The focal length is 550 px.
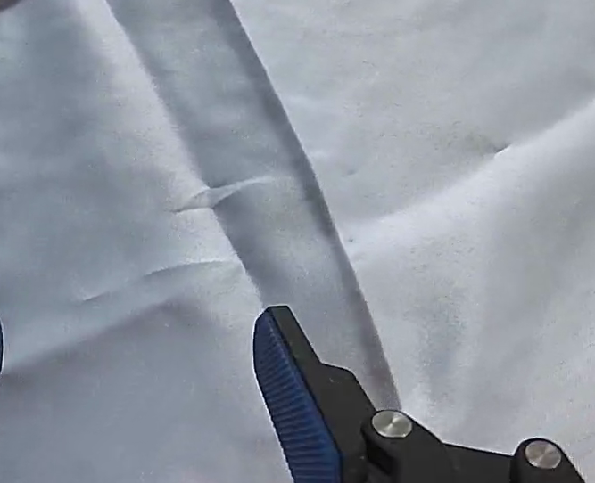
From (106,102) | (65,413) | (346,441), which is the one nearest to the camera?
(346,441)

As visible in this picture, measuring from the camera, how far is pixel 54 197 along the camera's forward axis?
166mm

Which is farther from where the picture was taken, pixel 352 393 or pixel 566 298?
pixel 566 298

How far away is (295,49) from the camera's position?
175 mm

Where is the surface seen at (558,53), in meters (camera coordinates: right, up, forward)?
(0.098, 0.061, 0.174)

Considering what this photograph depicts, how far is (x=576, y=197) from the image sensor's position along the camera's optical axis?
0.527 feet

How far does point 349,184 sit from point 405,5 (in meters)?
0.07

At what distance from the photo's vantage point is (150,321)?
155mm

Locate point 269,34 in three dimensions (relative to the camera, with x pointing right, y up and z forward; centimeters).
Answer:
(-0.7, 6.9, 17.6)

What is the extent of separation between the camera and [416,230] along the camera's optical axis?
0.16 meters

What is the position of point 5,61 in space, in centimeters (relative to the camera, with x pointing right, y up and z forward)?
(-11.0, 6.9, 18.0)

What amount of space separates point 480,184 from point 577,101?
52mm

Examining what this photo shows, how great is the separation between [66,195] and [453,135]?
126 mm

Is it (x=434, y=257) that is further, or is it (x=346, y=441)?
(x=434, y=257)

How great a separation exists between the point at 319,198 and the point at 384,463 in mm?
91

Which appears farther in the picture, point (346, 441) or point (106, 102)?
point (106, 102)

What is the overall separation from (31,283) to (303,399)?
10.3 centimetres

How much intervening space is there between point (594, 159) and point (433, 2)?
78 mm

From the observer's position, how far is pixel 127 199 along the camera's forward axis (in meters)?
0.17

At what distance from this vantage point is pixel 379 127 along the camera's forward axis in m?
0.17

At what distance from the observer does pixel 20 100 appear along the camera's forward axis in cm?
17.5

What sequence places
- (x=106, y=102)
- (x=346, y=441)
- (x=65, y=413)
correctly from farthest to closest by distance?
1. (x=106, y=102)
2. (x=65, y=413)
3. (x=346, y=441)

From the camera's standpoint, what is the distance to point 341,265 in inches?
6.17
